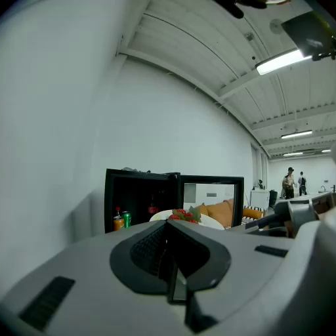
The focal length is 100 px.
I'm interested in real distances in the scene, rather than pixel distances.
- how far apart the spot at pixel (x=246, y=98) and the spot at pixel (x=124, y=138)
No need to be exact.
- 253 cm
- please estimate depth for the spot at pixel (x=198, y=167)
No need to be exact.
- 139 cm
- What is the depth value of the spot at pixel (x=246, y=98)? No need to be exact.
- 156 cm
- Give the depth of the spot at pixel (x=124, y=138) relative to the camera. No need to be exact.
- 94 cm
